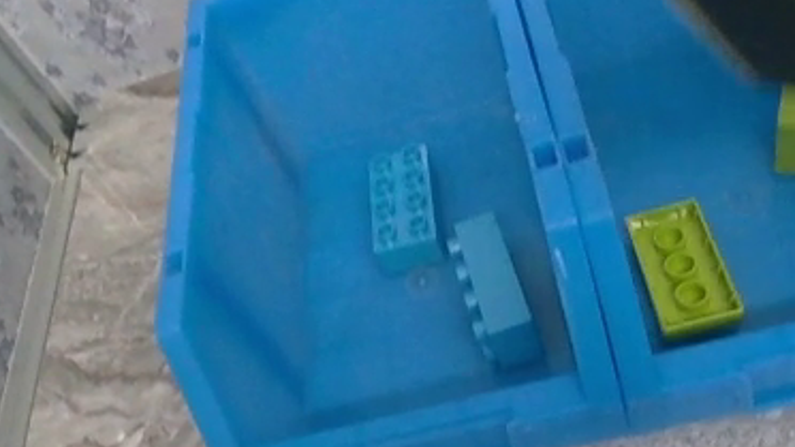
Would it be a mistake to describe the square lime green brick at pixel (x=691, y=291) as being to the left of the light blue lego at pixel (x=501, y=319) in this photo?
1: no
2: yes
-> 2
Which way does the light blue lego at pixel (x=501, y=319) slide in the picture if it's pulled away from the square lime green brick at pixel (x=691, y=291), left or right?
1: right
2: left
-> 2
